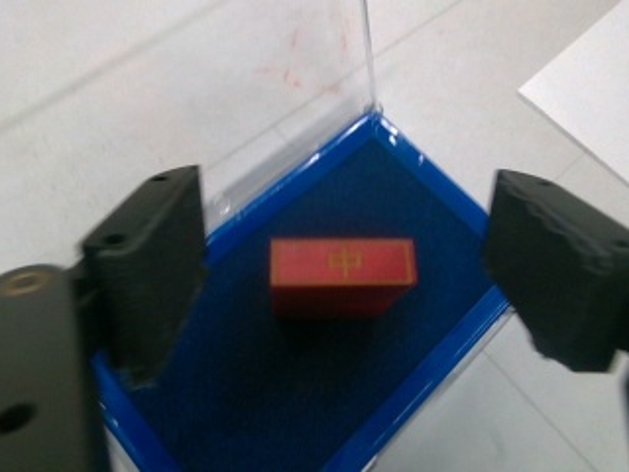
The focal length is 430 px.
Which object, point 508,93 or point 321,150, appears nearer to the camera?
point 321,150

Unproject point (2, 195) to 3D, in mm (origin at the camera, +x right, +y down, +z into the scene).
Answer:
(-113, -15, 154)

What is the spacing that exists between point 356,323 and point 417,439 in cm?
4.2

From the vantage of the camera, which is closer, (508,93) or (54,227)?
(54,227)

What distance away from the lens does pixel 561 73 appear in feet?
0.631

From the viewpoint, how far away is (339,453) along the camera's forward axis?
0.118 m

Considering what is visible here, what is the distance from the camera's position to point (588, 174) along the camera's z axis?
0.174 meters

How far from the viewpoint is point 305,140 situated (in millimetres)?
171

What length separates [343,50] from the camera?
18.9 centimetres

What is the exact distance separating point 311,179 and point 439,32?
0.107 metres

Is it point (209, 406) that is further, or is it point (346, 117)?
point (346, 117)

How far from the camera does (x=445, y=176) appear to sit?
15.1cm

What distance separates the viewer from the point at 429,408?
13.8cm

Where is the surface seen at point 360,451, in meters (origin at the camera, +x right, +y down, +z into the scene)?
(0.013, 0.060, 0.118)

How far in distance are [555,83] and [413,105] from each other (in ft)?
0.223

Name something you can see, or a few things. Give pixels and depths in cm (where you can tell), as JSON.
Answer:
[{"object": "blue tray", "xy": [435, 374], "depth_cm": 12.7}, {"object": "clear upright wall", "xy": [293, 89]}, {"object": "red block", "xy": [343, 272], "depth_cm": 9.6}]

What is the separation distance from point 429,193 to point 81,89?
0.143m

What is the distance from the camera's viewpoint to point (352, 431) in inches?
4.76
